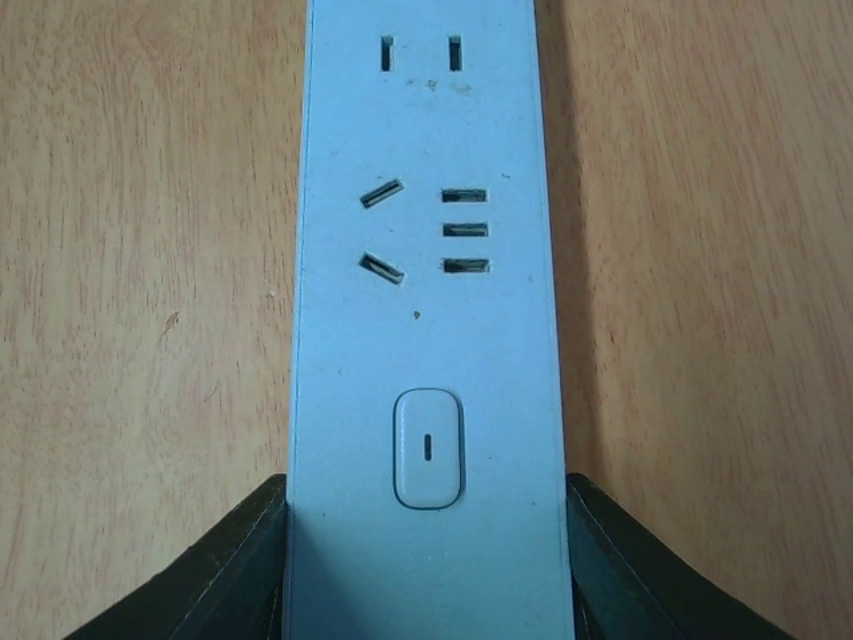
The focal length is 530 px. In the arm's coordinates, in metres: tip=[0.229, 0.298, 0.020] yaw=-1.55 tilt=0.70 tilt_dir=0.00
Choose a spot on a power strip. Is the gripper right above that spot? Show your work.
Power strip: pixel (428, 476)
Spot straight below the gripper: (426, 502)
Error right in the picture ≈ 0.000 m
Error up in the picture ≈ 0.006 m
Picture right, in the arm's axes = (cos(yaw), sin(yaw)) = (cos(-1.55), sin(-1.55)) = (0.021, -1.000)
Picture up, in the arm's axes = (-sin(yaw), cos(yaw)) = (1.000, 0.021)
Move = error right * picture right + error up * picture up = 0.000 * (0.021, -1.000) + 0.006 * (1.000, 0.021) = (0.006, 0.000) m
New position = tip + move = (0.229, 0.298) + (0.006, 0.000) = (0.235, 0.298) m
Length of the move = sqrt(0.006^2 + 0.000^2) = 0.006 m
Lined up (within 0.02 m)? 0.006 < 0.02, so yes
